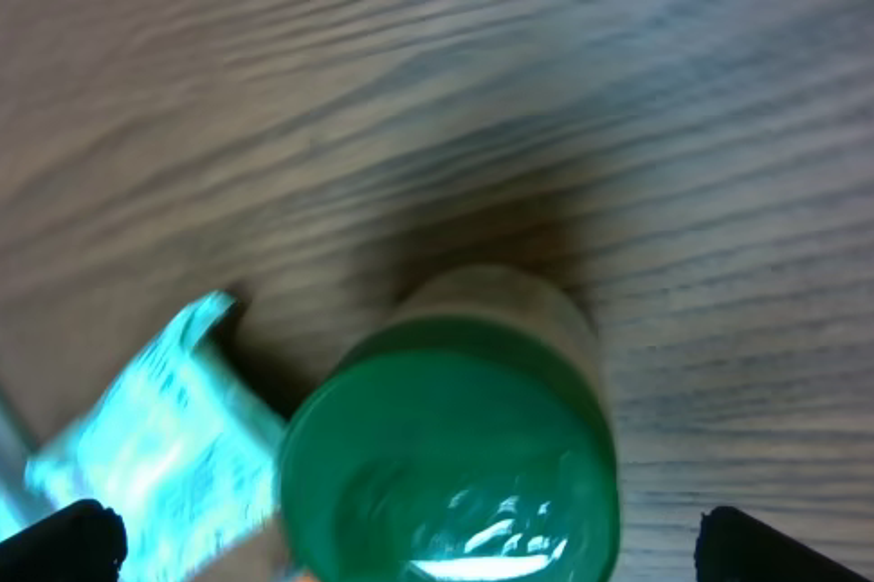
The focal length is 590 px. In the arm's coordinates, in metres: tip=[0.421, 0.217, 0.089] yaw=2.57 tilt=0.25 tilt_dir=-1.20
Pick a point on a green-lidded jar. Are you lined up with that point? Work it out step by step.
Green-lidded jar: at (451, 510)
Spot straight below the gripper: (423, 524)
Offset right in the picture ~ 0.005 m
Offset up in the picture ~ 0.003 m
Picture right, in the arm's axes = (cos(yaw), sin(yaw)) = (cos(2.57), sin(2.57)) = (-0.841, 0.541)
Picture up, in the arm's axes = (-sin(yaw), cos(yaw)) = (-0.541, -0.841)
Move = offset right * picture right + offset up * picture up = 0.005 * (-0.841, 0.541) + 0.003 * (-0.541, -0.841) = (-0.006, 0.000) m
Target = tip + move = (0.421, 0.217) + (-0.006, 0.000) = (0.415, 0.217) m
Distance to move = sqrt((-0.006)**2 + 0.000**2) = 0.006 m
Lined up (within 0.02 m)? 0.006 < 0.02, so yes
